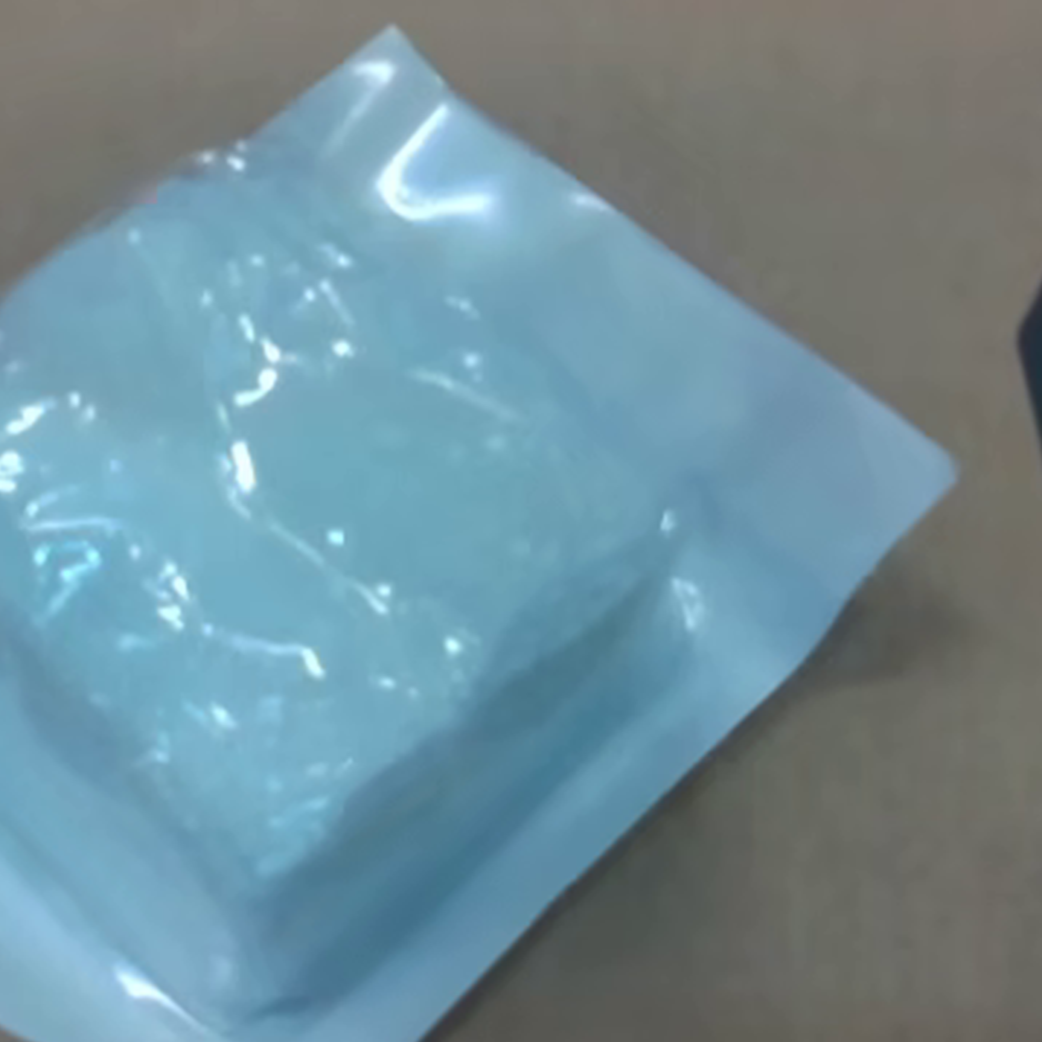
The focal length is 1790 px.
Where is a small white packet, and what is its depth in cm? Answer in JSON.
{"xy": [275, 589], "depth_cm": 12.1}
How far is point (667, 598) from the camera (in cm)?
14.2
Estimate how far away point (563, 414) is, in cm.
13.1
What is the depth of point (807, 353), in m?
0.158
